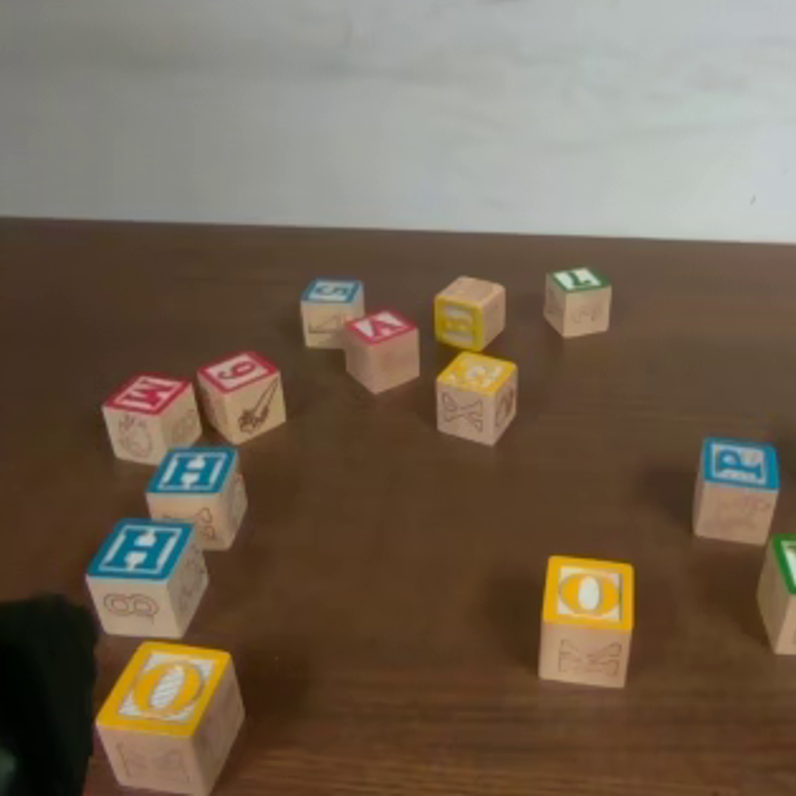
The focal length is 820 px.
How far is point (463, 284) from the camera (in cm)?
49.5
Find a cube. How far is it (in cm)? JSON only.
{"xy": [584, 648], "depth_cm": 28.1}
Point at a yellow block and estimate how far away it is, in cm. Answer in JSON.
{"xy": [175, 673], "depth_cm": 25.6}
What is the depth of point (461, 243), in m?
0.630
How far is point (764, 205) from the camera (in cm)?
62.1
